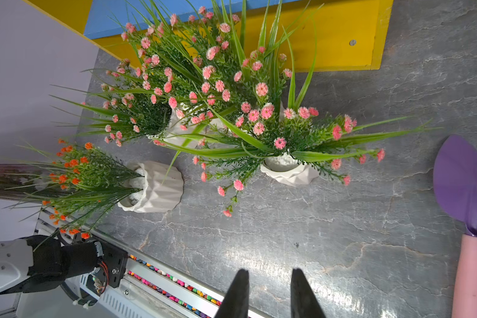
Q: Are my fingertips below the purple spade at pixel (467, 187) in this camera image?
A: yes
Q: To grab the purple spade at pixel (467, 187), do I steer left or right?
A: right
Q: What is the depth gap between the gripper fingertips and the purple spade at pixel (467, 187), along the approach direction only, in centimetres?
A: 13.0 cm
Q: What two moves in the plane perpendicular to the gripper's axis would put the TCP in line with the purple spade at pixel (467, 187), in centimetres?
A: right: 22.0 cm and down: 3.1 cm
